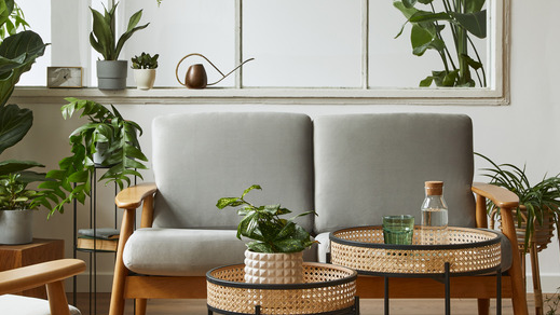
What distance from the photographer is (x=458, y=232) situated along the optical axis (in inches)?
101

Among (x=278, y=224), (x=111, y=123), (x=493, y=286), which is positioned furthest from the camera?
(x=111, y=123)

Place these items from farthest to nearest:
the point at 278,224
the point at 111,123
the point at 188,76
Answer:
the point at 188,76
the point at 111,123
the point at 278,224

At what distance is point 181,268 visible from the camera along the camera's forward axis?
8.91 ft

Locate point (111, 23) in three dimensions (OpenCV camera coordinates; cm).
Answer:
(-78, -62, 396)

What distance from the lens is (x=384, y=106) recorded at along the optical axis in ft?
13.4

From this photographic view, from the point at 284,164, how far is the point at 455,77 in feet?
4.20

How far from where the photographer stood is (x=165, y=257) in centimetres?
271

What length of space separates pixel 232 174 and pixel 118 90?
1.05m

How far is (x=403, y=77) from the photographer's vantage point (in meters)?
4.13

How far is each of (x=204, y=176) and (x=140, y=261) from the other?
59 cm

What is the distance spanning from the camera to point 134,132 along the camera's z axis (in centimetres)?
342

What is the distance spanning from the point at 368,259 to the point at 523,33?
223 centimetres

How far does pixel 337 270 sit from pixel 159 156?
129cm

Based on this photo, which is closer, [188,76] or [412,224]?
[412,224]

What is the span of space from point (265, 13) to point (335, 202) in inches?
49.7

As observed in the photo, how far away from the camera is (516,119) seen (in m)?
4.08

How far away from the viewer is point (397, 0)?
13.5 feet

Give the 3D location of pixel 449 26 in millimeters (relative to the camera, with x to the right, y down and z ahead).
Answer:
(811, -628, 4143)

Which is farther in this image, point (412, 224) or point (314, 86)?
point (314, 86)

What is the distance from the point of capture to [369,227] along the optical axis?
8.52ft

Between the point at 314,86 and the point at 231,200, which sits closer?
the point at 231,200

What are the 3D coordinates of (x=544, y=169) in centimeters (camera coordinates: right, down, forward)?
(125, 6, 409)
